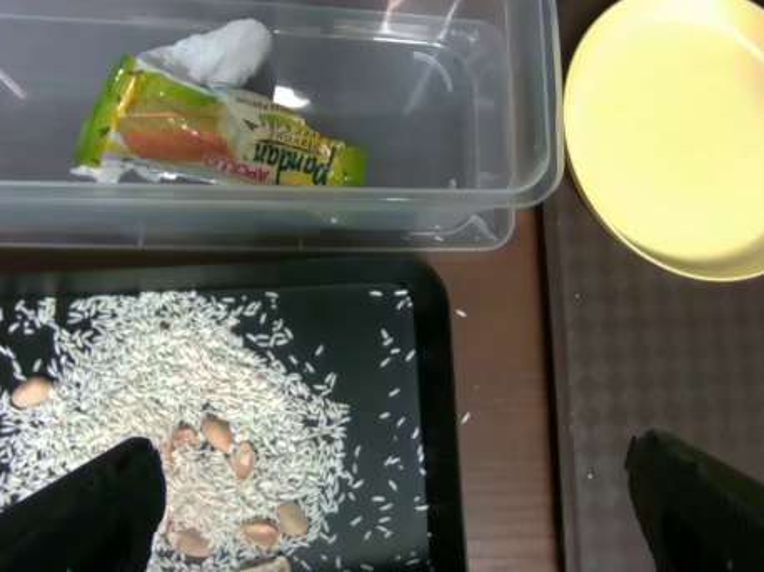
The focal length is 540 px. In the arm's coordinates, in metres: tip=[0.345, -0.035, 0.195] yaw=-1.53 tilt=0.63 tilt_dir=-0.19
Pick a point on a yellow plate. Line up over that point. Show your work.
Yellow plate: pixel (704, 139)
Spot straight below the gripper: (327, 390)
Gap right in the image ≈ 0.235 m
Gap up in the image ≈ 0.156 m
Image right, in the arm's axes = (cos(yaw), sin(yaw)) = (cos(-1.53), sin(-1.53)) = (0.041, -0.999)
Image up, in the arm's axes = (-sin(yaw), cos(yaw)) = (0.999, 0.041)
Move = gap right × image right + gap up × image up = 0.235 × (0.041, -0.999) + 0.156 × (0.999, 0.041) = (0.165, -0.228) m
Target = tip + move = (0.345, -0.035) + (0.165, -0.228) = (0.510, -0.263) m
Distance to move = √(0.165² + (-0.228)²) = 0.281 m
Lined up already (within 0.02 m)? 0.281 ≥ 0.02, so no
